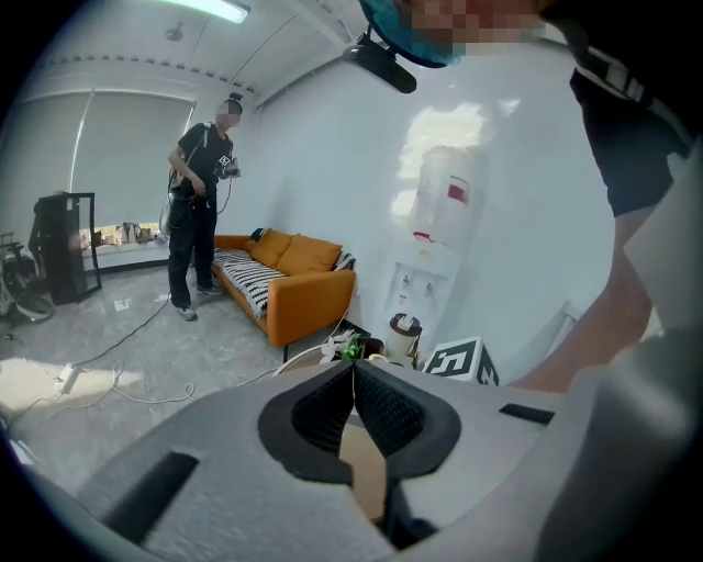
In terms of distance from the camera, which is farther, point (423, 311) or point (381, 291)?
point (381, 291)

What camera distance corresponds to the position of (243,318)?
1.224 metres

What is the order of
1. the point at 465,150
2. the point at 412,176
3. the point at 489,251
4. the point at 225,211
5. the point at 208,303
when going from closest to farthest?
the point at 465,150
the point at 489,251
the point at 412,176
the point at 208,303
the point at 225,211

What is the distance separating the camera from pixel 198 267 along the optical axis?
4.075ft

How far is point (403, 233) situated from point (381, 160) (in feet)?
1.831

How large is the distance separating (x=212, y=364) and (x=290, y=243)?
109.7 centimetres

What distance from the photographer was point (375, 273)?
119.2 cm

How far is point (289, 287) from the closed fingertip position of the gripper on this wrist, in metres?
0.754

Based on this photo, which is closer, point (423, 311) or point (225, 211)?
point (423, 311)

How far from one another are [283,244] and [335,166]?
822 mm

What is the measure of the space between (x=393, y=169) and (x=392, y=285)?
81.0 cm

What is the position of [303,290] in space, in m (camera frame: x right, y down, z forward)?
(-0.257, 0.061, 0.877)

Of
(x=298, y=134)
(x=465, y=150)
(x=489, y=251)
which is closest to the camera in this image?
(x=465, y=150)

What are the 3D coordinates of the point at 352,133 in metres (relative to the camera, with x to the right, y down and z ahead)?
(0.008, -1.206, 1.103)

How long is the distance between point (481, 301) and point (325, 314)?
986 millimetres

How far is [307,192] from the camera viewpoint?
1.467 m

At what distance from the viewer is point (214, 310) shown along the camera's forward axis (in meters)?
1.209

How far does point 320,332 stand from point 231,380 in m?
0.705

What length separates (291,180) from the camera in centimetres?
157.4

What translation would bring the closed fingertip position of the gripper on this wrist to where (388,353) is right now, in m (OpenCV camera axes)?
(0.102, 0.168, 0.348)

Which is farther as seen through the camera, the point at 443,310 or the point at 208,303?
the point at 208,303

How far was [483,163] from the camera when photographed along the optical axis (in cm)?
67.6

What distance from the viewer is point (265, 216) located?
195.3 cm

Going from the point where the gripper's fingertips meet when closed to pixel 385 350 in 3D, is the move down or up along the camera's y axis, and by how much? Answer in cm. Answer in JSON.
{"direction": "down", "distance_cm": 16.1}

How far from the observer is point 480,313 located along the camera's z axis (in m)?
0.823

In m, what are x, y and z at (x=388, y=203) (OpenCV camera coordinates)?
(0.253, -0.516, 1.054)

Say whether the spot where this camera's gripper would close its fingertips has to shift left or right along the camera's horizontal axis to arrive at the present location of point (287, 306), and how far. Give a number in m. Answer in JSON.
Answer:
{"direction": "left", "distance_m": 0.338}
